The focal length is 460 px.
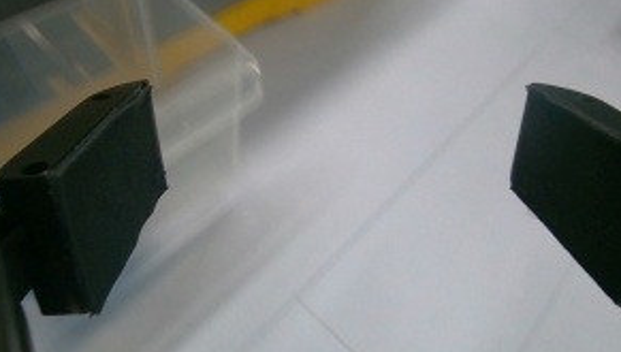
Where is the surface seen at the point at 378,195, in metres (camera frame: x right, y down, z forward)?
(0.038, 0.010, 0.259)

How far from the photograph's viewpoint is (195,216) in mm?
239

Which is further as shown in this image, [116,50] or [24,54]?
[116,50]

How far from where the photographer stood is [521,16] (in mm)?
370

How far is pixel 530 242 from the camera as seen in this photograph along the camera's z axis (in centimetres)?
25.2

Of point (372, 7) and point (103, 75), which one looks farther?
point (372, 7)

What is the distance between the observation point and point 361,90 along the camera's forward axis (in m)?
0.303

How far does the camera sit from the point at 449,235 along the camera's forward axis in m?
0.249

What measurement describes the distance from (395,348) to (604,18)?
34.1 cm

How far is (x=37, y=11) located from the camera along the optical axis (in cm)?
20.5

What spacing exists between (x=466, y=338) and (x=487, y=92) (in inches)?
6.71

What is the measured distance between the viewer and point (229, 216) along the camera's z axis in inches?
9.51

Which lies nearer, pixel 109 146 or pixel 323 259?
pixel 109 146

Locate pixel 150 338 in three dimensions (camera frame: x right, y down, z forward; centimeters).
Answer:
(-7.0, 7.0, 20.5)

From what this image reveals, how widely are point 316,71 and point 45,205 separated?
0.255 m

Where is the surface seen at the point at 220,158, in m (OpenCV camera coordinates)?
(-0.050, -0.010, 0.260)

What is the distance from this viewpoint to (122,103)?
0.290 ft

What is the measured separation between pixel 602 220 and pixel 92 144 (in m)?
0.088

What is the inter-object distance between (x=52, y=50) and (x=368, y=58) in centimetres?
19.5

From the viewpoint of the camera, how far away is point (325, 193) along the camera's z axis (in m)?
0.256

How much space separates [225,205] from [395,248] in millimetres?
92

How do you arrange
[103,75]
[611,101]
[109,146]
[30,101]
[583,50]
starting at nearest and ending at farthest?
[109,146] → [30,101] → [103,75] → [611,101] → [583,50]

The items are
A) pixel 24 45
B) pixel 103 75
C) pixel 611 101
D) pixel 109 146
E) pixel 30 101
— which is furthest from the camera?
pixel 611 101
